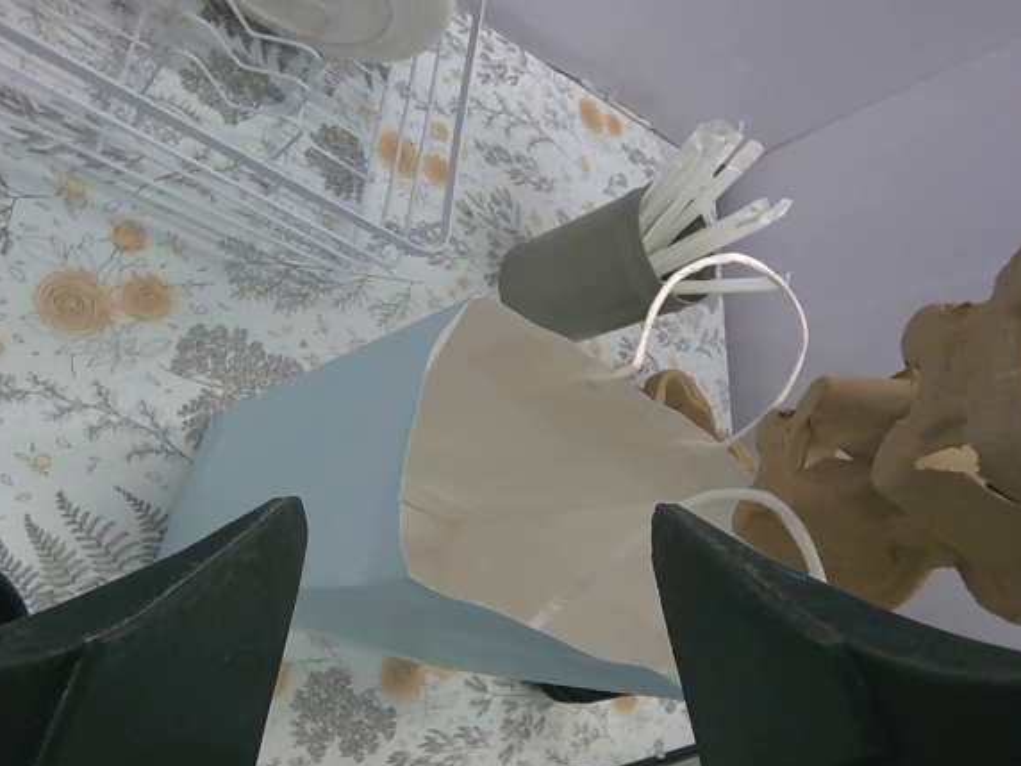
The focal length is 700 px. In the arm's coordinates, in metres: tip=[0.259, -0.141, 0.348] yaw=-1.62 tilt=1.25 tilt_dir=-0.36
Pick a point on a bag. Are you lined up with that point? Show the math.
Bag: at (407, 424)
Where the gripper would land, going straight down: (75, 572)
Error right in the image: about 0.039 m
Error up in the image: about 0.044 m
Image right, in the arm's axes = (cos(yaw), sin(yaw)) = (cos(-1.62), sin(-1.62)) = (-0.049, -0.999)
Image up, in the arm's axes = (-sin(yaw), cos(yaw)) = (0.999, -0.049)
Move = error right * image right + error up * image up = 0.039 * (-0.049, -0.999) + 0.044 * (0.999, -0.049) = (0.042, -0.041) m
Goal = tip + move = (0.259, -0.141) + (0.042, -0.041) = (0.301, -0.182) m
Distance to move = sqrt(0.042^2 + (-0.041)^2) = 0.059 m
Lined up (within 0.02 m)? 0.059 >= 0.02, so no
